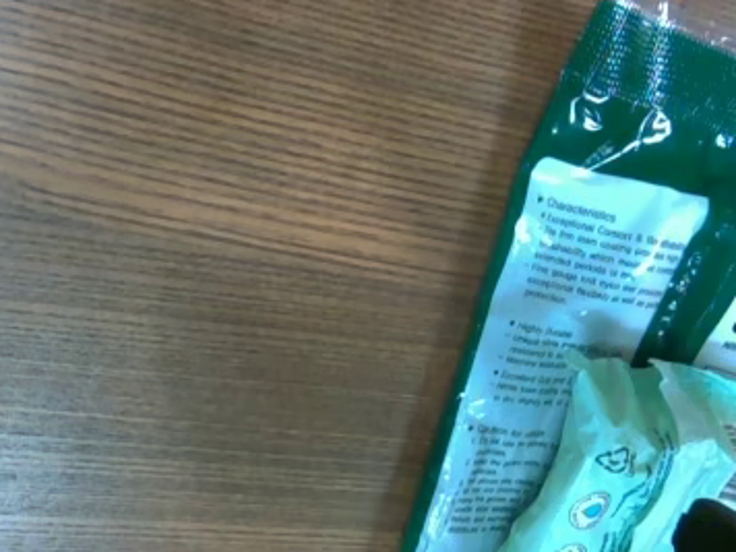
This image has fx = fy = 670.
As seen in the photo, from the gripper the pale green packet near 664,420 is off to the right.
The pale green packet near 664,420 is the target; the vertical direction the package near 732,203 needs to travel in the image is down.
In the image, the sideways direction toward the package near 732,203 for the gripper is right.
